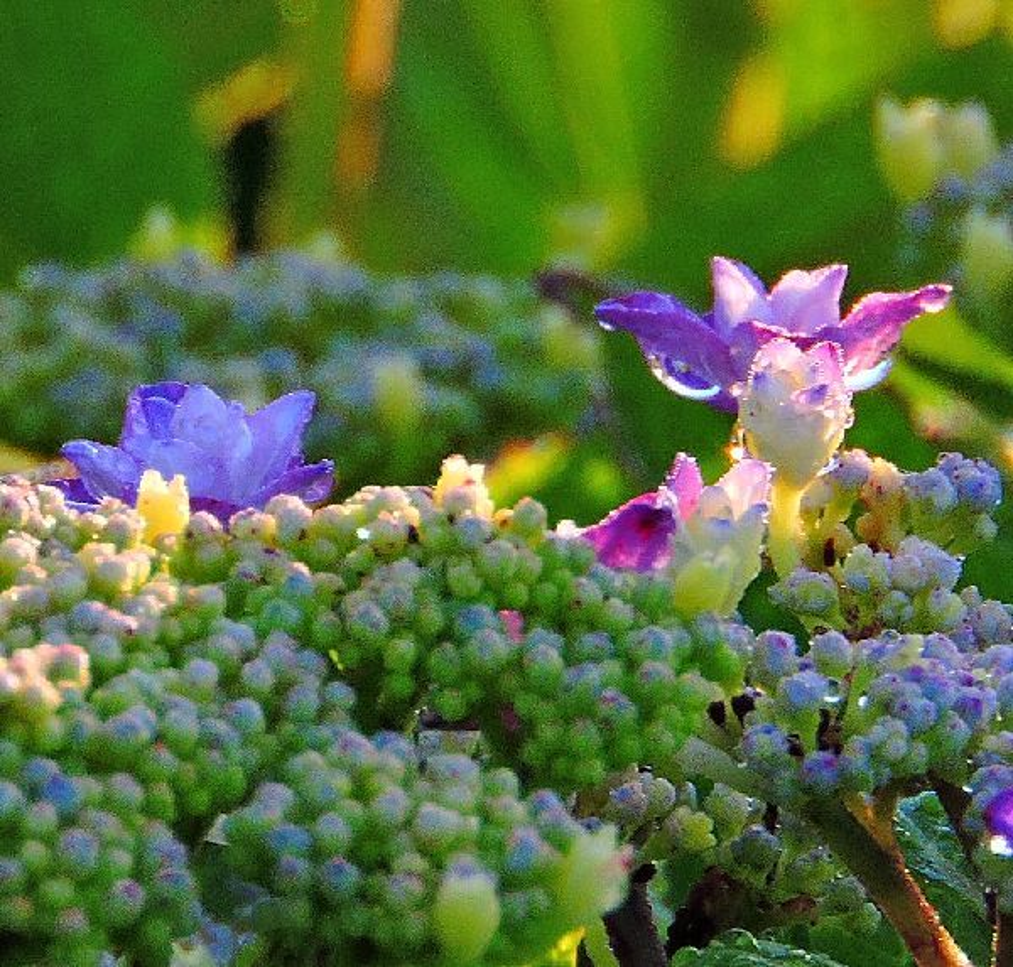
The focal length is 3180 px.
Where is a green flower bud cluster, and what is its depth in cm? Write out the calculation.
Position in the image: (460, 630)
Edges: (191, 529), (708, 701)
Size in the image = sqrt((708 - 191)^2 + (701 - 529)^2) = 545 px
True size ≈ 3.6 cm
Depth = focal length * true size / size in the image = 3180 * 3.6 / 545 = 21.0 cm
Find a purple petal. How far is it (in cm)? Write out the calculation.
Position in the image: (671, 334)
Edges: (608, 299), (735, 375)
Size in the image = sqrt((735 - 608)^2 + (375 - 299)^2) = 148 px
True size ≈ 1.2 cm
Depth = focal length * true size / size in the image = 3180 * 1.2 / 148 = 25.8 cm
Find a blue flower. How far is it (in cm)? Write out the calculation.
Position in the image: (203, 451)
Edges: (61, 451), (328, 461)
Size in the image = sqrt((328 - 61)^2 + (461 - 451)^2) = 267 px
True size ≈ 2.0 cm
Depth = focal length * true size / size in the image = 3180 * 2.0 / 267 = 23.8 cm
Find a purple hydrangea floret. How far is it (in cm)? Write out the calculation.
Position in the image: (762, 321)
Edges: (606, 328), (947, 301)
Size in the image = sqrt((947 - 606)^2 + (328 - 301)^2) = 342 px
True size ≈ 2.7 cm
Depth = focal length * true size / size in the image = 3180 * 2.7 / 342 = 25.1 cm
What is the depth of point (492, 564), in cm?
21.2
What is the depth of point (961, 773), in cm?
21.5
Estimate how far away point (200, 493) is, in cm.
23.9
